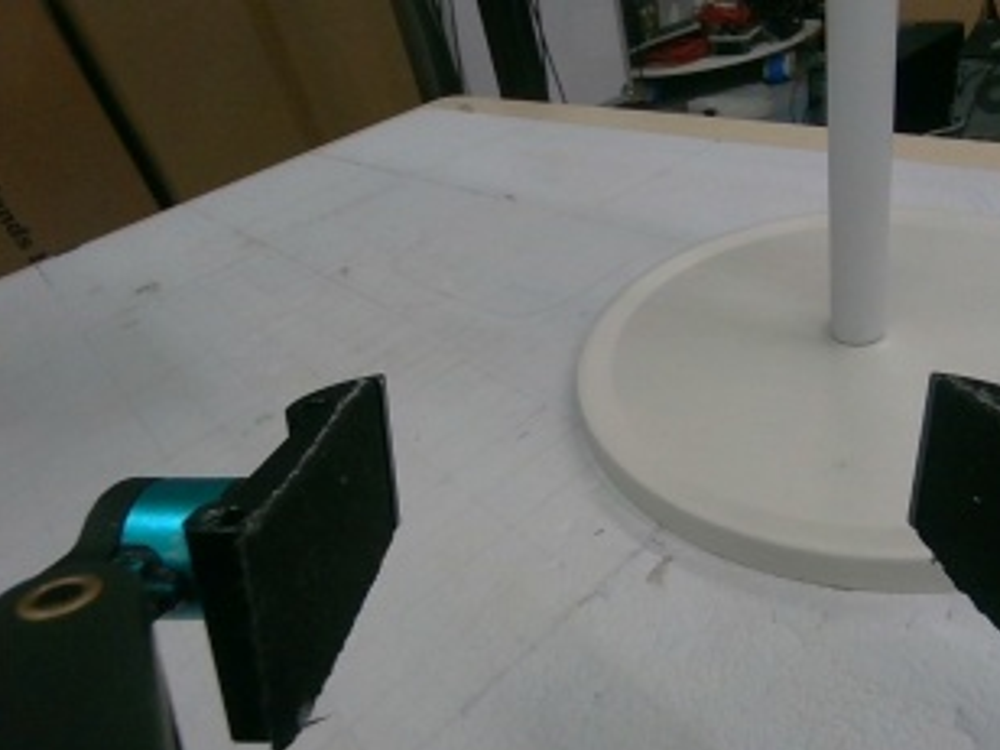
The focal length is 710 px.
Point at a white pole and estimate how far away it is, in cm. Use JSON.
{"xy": [852, 280], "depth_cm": 23.5}
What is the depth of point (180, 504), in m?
0.074
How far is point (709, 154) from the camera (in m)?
0.457
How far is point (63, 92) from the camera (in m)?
1.375
